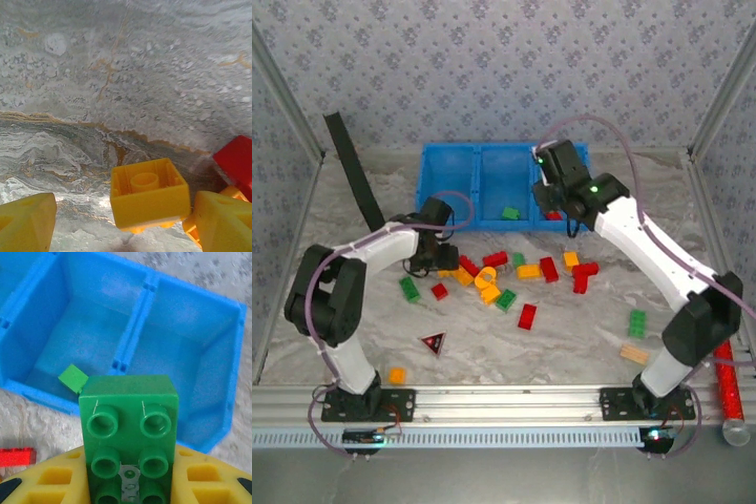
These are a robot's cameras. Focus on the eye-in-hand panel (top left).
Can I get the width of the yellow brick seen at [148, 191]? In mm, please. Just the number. 32
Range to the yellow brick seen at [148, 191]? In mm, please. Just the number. 83
